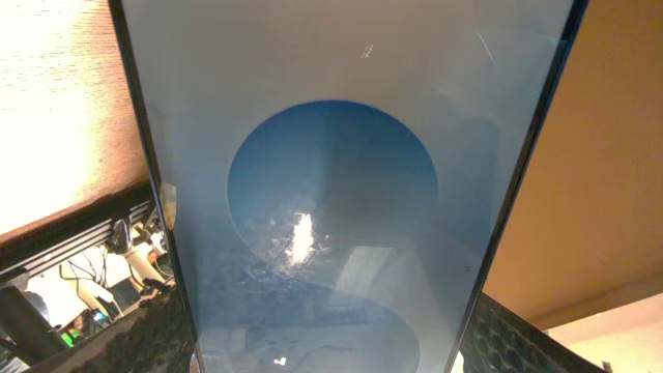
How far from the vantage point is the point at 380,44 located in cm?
6.3

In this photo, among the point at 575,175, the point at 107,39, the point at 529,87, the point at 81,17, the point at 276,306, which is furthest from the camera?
the point at 575,175

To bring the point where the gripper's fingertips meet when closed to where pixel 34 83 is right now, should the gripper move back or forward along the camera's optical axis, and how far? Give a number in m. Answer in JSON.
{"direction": "forward", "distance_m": 0.090}

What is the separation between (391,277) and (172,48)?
0.232 feet

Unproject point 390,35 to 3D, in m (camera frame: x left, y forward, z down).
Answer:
(-0.011, 0.063, -0.028)

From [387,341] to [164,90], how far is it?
0.086 metres

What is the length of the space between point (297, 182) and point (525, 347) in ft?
0.197

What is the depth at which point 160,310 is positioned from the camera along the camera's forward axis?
0.272 ft

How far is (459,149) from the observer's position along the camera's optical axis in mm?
72

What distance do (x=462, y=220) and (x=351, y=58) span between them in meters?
0.045

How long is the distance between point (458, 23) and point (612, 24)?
782mm

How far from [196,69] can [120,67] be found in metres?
0.202

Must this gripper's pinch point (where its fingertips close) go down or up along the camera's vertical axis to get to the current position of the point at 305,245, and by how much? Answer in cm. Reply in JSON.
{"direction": "up", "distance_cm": 2.0}

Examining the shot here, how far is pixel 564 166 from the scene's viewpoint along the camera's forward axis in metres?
0.719

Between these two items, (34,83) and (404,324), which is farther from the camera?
(34,83)

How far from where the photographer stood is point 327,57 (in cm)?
6.4

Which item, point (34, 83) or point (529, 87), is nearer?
point (529, 87)

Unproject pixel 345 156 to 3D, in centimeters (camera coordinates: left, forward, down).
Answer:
(-0.3, 7.3, -0.7)

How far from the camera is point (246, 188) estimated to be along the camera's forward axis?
75mm

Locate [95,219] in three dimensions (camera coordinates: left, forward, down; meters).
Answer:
(0.255, 0.359, 0.034)

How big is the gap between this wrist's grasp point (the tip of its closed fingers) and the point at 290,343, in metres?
0.016

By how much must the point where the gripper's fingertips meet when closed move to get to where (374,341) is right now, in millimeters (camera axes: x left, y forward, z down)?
(-13, 1, 11)

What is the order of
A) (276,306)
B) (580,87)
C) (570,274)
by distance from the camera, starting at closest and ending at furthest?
(276,306), (580,87), (570,274)

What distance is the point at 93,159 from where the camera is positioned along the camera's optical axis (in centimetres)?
28.1

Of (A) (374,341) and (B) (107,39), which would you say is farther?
(B) (107,39)

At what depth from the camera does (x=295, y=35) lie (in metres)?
0.063

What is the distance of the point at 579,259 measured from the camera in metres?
0.771
